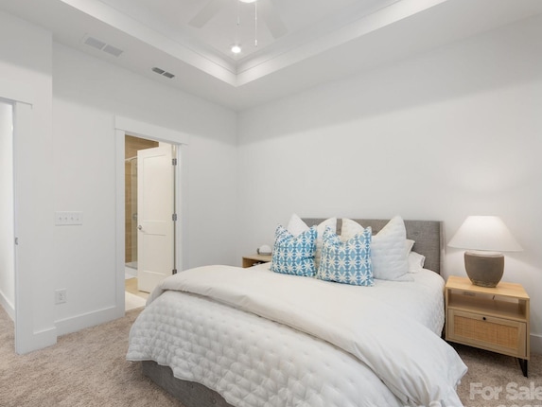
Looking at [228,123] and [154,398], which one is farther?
[228,123]

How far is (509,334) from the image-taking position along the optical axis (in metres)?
1.98

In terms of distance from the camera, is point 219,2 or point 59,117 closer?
point 219,2

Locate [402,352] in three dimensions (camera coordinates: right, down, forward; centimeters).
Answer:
(51, 58, 112)

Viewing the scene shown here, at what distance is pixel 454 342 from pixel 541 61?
2290 mm

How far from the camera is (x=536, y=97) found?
2.33 meters

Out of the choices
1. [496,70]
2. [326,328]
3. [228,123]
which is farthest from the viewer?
[228,123]

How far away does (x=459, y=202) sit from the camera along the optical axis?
2622 millimetres

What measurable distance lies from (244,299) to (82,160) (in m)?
2.23

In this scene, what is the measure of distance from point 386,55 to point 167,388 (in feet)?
10.9

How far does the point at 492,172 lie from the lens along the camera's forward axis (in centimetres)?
248

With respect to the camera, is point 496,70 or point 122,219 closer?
point 496,70

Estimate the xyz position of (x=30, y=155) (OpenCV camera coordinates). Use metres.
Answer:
(-1.90, -0.38, 2.25)

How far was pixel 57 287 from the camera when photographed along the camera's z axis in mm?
2521

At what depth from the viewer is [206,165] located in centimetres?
392

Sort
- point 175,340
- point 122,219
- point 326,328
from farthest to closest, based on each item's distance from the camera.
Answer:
point 122,219 > point 175,340 > point 326,328

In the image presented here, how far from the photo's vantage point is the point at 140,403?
5.36 feet

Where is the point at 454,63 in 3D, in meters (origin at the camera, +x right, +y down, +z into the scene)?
(1.66, -1.26, 2.69)

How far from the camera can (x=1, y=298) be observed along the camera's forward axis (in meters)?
3.31

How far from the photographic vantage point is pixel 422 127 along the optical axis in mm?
2836

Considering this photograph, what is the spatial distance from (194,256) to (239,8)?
2.75 m

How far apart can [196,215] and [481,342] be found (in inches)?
123

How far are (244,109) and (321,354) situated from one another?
3773 millimetres
